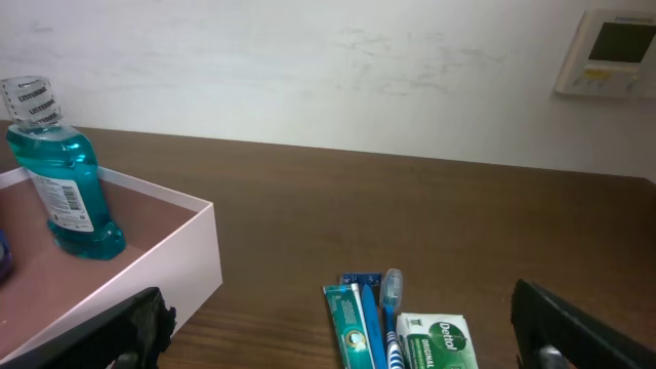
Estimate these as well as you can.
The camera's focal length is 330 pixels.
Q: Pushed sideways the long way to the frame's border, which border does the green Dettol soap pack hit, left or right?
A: left
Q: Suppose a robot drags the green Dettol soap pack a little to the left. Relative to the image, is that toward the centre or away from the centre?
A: toward the centre
